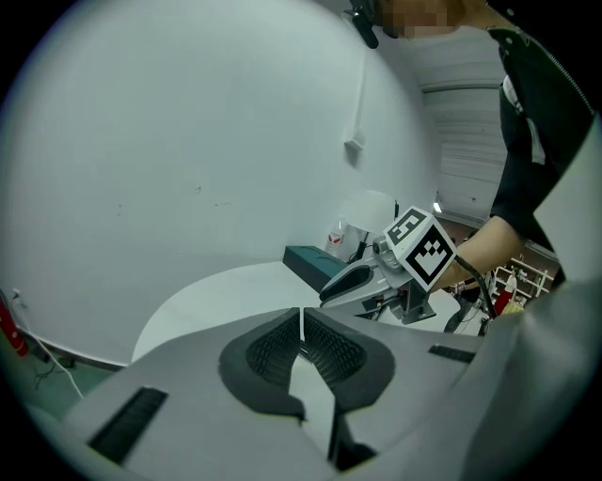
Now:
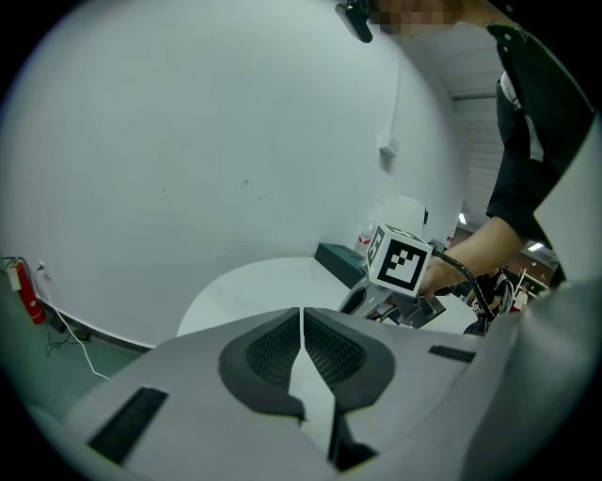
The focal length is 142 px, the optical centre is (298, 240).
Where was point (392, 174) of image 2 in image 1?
[360, 168]
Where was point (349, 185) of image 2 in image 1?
[313, 183]
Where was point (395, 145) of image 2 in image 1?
[361, 138]
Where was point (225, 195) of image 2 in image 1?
[180, 205]
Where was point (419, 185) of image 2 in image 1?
[389, 178]
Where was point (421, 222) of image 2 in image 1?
[392, 215]
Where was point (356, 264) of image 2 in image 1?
[323, 266]
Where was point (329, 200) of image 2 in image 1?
[292, 201]
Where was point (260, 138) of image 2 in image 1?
[212, 142]
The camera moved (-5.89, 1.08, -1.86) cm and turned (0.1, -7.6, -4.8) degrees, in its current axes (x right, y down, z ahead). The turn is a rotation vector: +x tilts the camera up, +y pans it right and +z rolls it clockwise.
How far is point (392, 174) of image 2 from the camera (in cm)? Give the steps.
Match in image 1: (360, 168)
Lens distortion: too large to triangulate
Estimated depth ≈ 58.7 cm
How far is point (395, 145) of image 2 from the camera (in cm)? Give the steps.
Match in image 1: (361, 138)
Lens distortion: too large to triangulate
Estimated depth ≈ 48.5 cm
